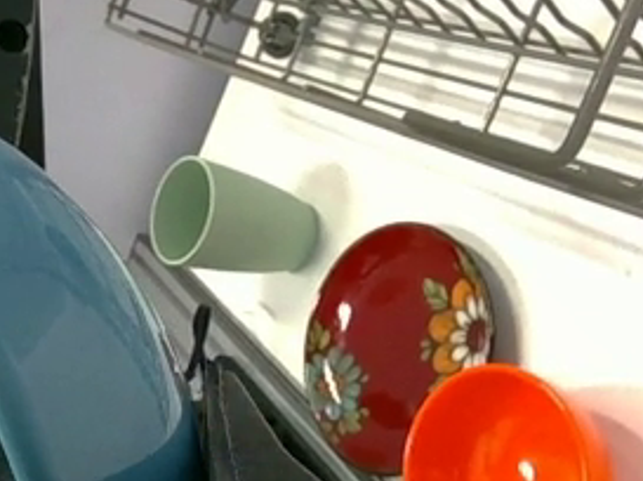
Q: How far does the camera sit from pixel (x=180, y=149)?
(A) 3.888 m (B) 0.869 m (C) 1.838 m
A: (B)
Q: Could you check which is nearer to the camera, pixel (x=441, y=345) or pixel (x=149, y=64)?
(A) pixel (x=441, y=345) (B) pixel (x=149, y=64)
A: (A)
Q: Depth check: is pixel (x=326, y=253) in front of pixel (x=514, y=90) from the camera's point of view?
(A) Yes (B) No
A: (B)
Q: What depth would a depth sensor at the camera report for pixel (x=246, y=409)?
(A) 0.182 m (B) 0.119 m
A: (B)
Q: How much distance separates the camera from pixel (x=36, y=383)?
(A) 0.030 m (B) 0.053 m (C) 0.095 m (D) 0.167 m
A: (C)
